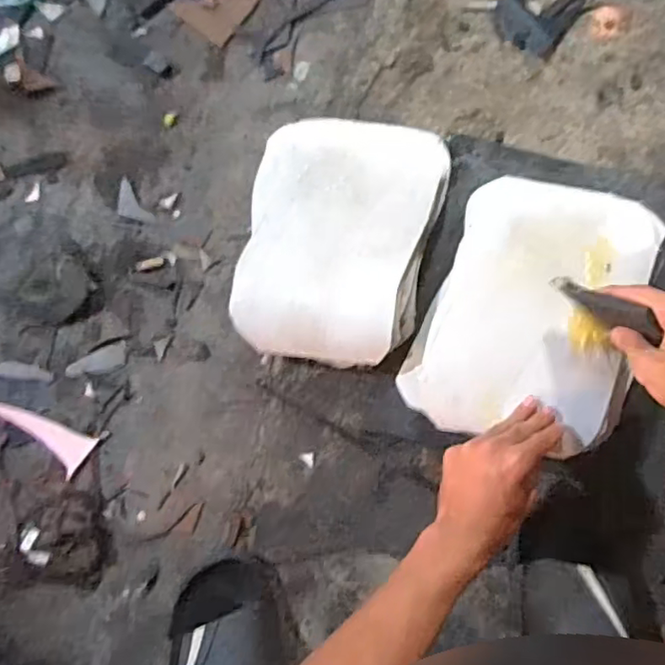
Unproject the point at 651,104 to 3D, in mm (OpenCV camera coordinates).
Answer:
(362, -256, 631)

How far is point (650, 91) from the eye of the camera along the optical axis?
632 mm

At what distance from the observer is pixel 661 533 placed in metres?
0.56

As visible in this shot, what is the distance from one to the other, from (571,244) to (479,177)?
13.7 centimetres

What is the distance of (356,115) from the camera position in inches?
27.17

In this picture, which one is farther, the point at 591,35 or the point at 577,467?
the point at 591,35

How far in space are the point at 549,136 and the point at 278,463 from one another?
473 millimetres

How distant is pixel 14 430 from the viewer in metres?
0.78

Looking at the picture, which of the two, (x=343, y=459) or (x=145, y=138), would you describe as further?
(x=145, y=138)

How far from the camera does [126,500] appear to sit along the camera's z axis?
28.59 inches

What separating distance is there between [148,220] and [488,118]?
17.12 inches

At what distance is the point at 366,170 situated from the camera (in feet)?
2.06

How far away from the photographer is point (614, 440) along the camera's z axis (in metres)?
0.59

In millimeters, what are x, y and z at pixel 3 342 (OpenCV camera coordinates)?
(-397, 12, 794)

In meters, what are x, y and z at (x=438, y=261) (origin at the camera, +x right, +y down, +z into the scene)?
(0.120, -0.077, 0.638)

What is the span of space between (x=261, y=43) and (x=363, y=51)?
14.4 cm

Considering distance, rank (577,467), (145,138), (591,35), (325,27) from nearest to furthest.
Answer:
(577,467) → (591,35) → (325,27) → (145,138)

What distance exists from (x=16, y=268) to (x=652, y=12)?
32.48 inches

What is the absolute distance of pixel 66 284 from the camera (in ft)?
2.60

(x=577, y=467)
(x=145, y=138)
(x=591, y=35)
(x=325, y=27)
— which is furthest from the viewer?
(x=145, y=138)

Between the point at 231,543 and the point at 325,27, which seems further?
the point at 325,27

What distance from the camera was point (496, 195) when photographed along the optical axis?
23.39 inches

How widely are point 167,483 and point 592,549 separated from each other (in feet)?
1.54
